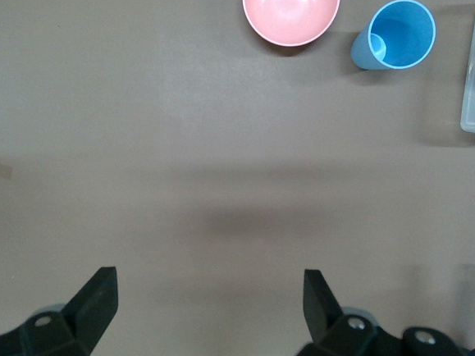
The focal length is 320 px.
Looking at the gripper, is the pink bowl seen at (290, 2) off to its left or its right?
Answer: Right.
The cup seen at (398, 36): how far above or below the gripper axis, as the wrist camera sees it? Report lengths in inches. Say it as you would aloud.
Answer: Up eight inches.
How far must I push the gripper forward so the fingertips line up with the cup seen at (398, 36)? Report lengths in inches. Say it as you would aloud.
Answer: Twelve inches.
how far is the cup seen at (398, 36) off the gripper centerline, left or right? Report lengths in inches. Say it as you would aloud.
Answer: Right ten inches.
